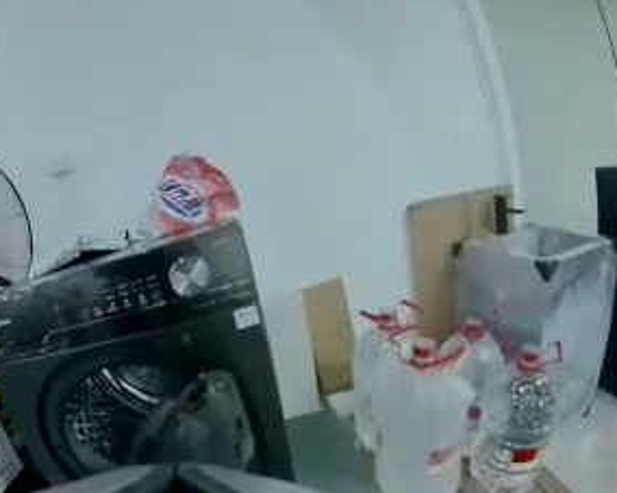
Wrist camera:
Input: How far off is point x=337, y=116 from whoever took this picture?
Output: Depth: 1.40 meters.
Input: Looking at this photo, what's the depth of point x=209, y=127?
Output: I'd say 1.24 meters.
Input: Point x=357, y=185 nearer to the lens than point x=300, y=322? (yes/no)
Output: no
